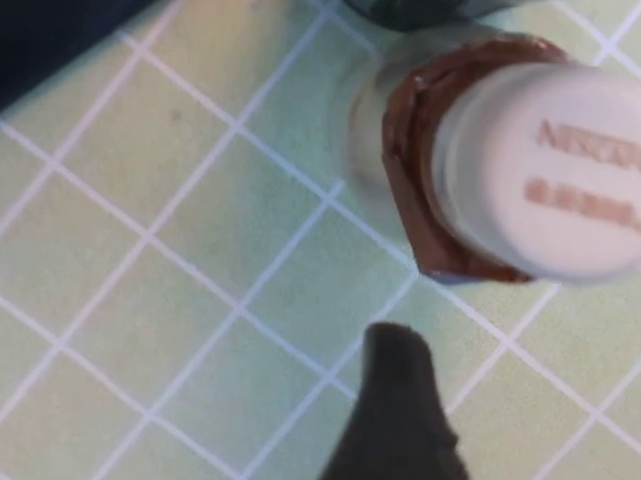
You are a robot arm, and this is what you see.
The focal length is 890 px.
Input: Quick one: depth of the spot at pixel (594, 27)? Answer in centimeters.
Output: 28.9
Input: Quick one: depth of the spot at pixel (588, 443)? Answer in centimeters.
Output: 31.2
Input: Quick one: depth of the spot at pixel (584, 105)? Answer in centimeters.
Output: 12.8
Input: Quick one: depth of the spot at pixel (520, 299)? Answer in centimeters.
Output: 30.3
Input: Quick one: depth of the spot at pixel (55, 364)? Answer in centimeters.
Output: 30.1
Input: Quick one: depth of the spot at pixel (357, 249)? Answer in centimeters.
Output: 29.9
